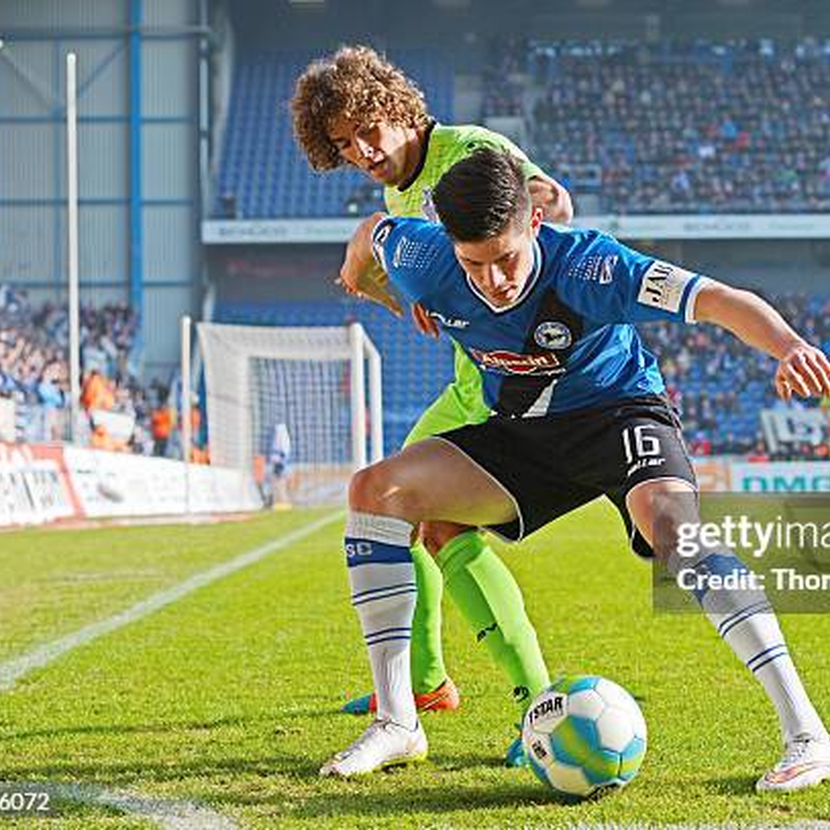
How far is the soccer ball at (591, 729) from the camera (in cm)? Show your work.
Edge pixels: (520, 737), (648, 737)
Real span ~ 30.0 cm
Span in pixels = 648 - 520 = 128 px
Focal length ~ 1550 px
Distance = focal length * real span / span in pixels = 1550 * 30.0 / 128 = 363.3 cm
